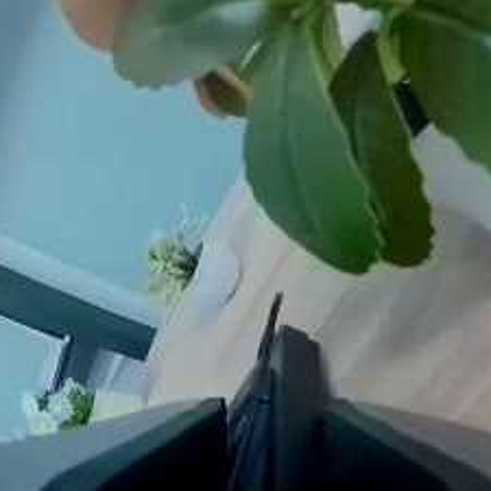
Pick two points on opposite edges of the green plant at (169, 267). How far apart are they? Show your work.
Actual size: about 7.5 cm
Edge pixels: (163, 303), (177, 225)
Apparent size = sqrt((177 - 163)^2 + (303 - 225)^2) = 79 px
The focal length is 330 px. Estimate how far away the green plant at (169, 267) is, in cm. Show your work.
Distance from the camera = focal length * actual size / apparent size = 330 * 7.5 / 79 = 31.3 cm
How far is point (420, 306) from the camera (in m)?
0.12
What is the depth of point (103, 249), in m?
0.86
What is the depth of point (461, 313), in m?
0.10
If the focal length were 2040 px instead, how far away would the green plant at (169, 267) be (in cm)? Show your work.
Distance from the camera = focal length * actual size / apparent size = 2040 * 7.5 / 79 = 193.7 cm
